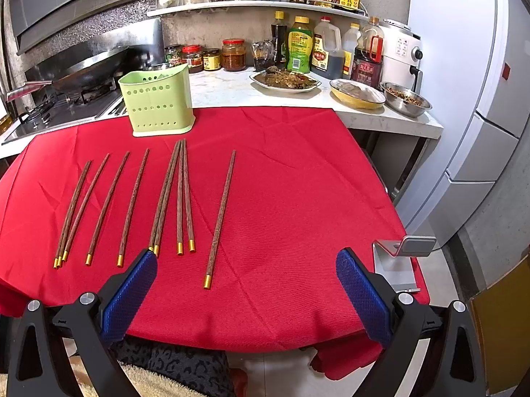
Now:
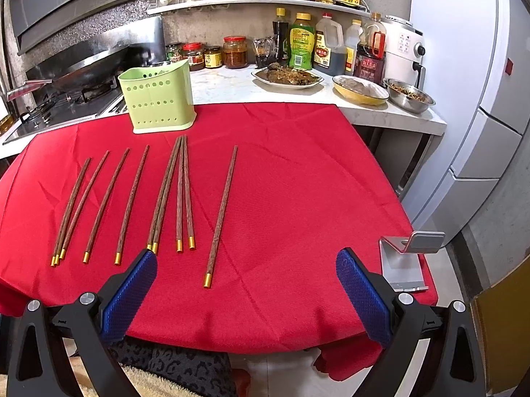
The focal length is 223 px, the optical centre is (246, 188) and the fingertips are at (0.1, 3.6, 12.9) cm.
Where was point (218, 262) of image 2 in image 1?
[217, 264]
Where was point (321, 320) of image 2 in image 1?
[318, 321]
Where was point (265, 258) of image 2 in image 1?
[264, 260]
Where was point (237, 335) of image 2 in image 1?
[235, 335]
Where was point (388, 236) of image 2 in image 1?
[381, 240]
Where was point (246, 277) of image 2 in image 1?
[245, 279]
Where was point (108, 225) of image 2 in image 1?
[109, 228]
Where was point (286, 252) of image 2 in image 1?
[283, 255]
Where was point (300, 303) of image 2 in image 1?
[297, 304]
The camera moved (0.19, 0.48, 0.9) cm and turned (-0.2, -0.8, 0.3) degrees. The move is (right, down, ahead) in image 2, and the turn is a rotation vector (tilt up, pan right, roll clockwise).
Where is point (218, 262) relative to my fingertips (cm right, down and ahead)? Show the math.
In image 1: (217, 264)
Lens distortion: small
Corrected for the turn = (217, 264) rotated by (0.2, 0.8, -0.3) degrees = (221, 263)
Disparity in x = 221 - 218 = 3 px, too small to triangulate
Estimated depth ≈ 24.2 cm
Right of the camera ≈ -3.1 cm
Down from the camera ≈ 8.4 cm
Offset = (right, down, depth) - fingertips = (-3.1, 8.4, 24.2) - (0.1, 3.6, 12.9) = (-3.2, 4.8, 11.3) cm
If I closed now, would that point be between the fingertips? no
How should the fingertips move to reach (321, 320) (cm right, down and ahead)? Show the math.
In image 1: (318, 321)
Lens distortion: too large to triangulate
Estimated depth ≈ 18.9 cm
Right of the camera ≈ 7.7 cm
Down from the camera ≈ 13.4 cm
Offset = (right, down, depth) - fingertips = (7.7, 13.4, 18.9) - (0.1, 3.6, 12.9) = (7.6, 9.8, 6.0) cm
If I closed now, would that point be between the fingertips? no
